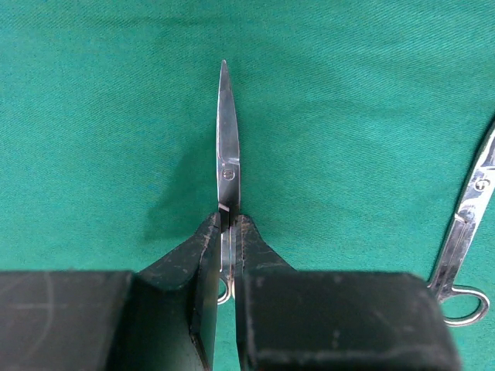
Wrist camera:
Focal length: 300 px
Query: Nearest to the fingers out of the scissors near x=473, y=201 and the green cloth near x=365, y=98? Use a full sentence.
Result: Between the scissors near x=473, y=201 and the green cloth, the closer to the fingers is the green cloth.
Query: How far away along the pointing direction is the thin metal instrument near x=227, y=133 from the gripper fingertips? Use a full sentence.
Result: Along the gripper's pointing direction, the thin metal instrument near x=227, y=133 lies ahead of the fingertips by 1.5 cm.
